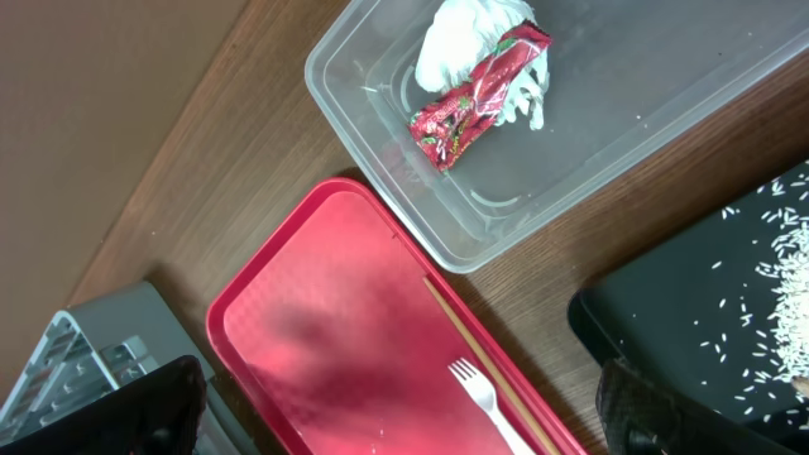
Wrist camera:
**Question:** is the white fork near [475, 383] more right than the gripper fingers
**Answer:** yes

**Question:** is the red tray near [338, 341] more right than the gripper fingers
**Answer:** no

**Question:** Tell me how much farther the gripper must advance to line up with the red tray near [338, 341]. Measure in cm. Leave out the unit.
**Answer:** 27.7

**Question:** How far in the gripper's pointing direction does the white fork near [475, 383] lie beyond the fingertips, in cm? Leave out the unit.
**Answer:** 21.4

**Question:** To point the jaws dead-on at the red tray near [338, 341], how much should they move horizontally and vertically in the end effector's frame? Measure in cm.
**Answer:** left 6.9, down 22.5

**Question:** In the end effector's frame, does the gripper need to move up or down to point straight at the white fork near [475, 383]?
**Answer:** down

